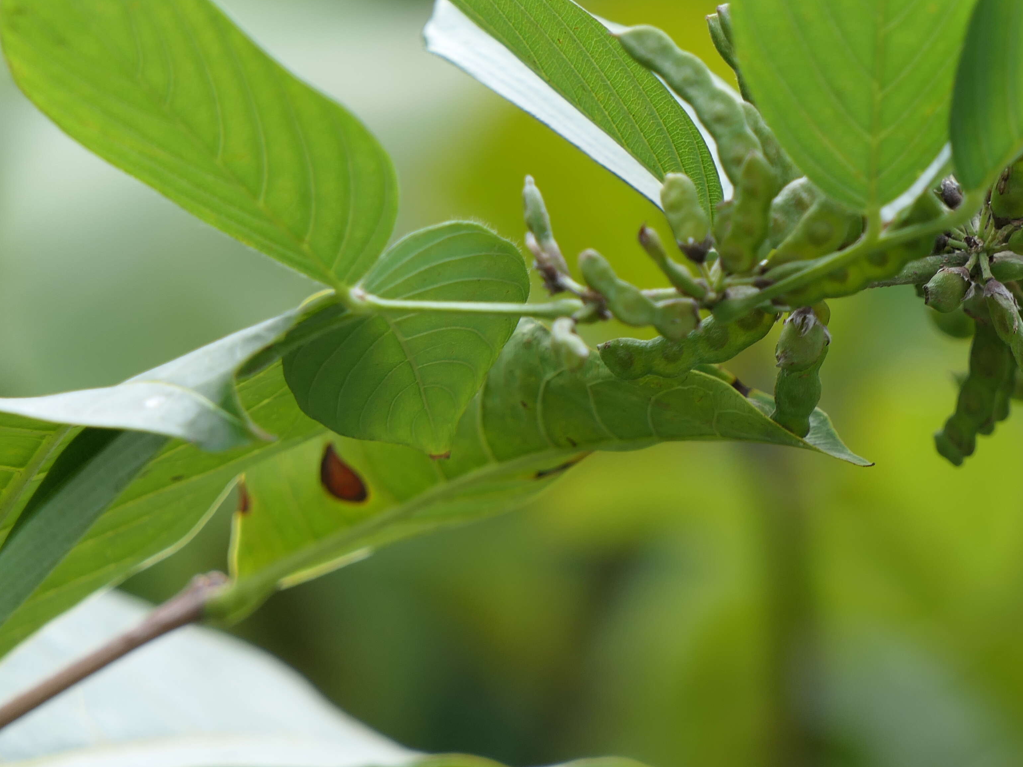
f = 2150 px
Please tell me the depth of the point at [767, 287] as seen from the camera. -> approximately 298 mm
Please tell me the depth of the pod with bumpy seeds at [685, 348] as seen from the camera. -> approximately 300 mm
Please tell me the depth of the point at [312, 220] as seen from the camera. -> approximately 294 mm
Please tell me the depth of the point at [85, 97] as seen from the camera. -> approximately 279 mm
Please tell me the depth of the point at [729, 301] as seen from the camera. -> approximately 297 mm
